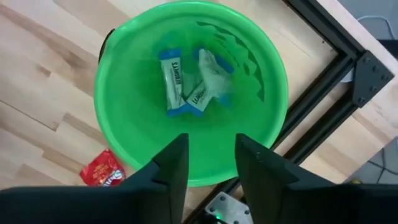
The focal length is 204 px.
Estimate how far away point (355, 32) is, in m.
0.276
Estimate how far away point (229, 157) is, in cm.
21.5
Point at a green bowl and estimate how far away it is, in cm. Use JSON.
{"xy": [124, 134], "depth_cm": 19.8}
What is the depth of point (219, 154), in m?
0.224
